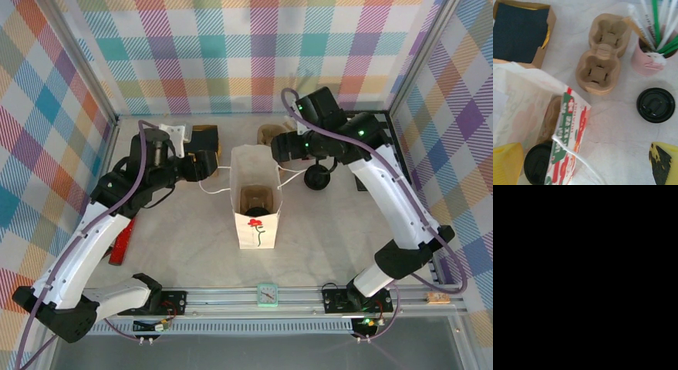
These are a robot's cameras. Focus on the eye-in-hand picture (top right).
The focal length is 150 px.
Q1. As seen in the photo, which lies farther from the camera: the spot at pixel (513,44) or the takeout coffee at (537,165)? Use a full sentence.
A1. Comparing how far the spot at pixel (513,44) and the takeout coffee at (537,165) are from the camera, the farther is the spot at pixel (513,44).

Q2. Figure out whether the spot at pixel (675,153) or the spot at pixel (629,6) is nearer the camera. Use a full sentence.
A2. When the spot at pixel (629,6) and the spot at pixel (675,153) are compared by distance to the camera, the closer is the spot at pixel (675,153).

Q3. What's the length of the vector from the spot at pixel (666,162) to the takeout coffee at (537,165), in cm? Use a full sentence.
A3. distance from the spot at pixel (666,162) to the takeout coffee at (537,165) is roughly 29.5 centimetres

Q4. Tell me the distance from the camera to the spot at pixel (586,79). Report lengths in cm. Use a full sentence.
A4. The picture puts the spot at pixel (586,79) at a depth of 41.3 centimetres.

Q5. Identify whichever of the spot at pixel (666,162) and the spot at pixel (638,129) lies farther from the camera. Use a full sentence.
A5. When the spot at pixel (666,162) and the spot at pixel (638,129) are compared by camera distance, the farther is the spot at pixel (638,129).

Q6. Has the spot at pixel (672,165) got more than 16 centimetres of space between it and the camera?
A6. No.

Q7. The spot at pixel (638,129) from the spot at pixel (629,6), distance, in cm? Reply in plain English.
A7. Straight-line distance, the spot at pixel (638,129) to the spot at pixel (629,6): 30.2 centimetres.

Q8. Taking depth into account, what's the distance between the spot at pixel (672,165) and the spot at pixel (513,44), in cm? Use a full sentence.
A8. The spot at pixel (513,44) lies at a distance from the spot at pixel (672,165) of about 52.7 centimetres.

